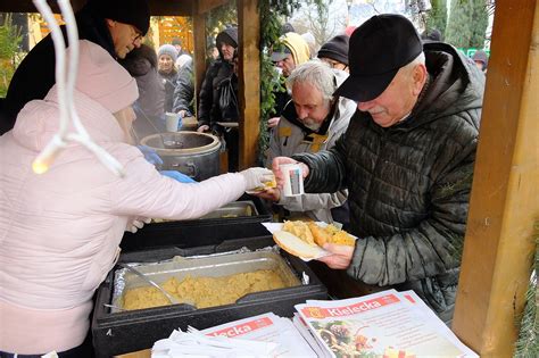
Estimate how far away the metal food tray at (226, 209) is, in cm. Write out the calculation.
Edges: (201, 217), (257, 213)
Real span ≈ 31.0 cm
Span in the image = √((257 - 201)² + (217 - 213)²) = 56 px
Focal length ≈ 440 px
Depth = focal length × real span / span in the image = 440 × 31.0 / 56 = 243.6 cm
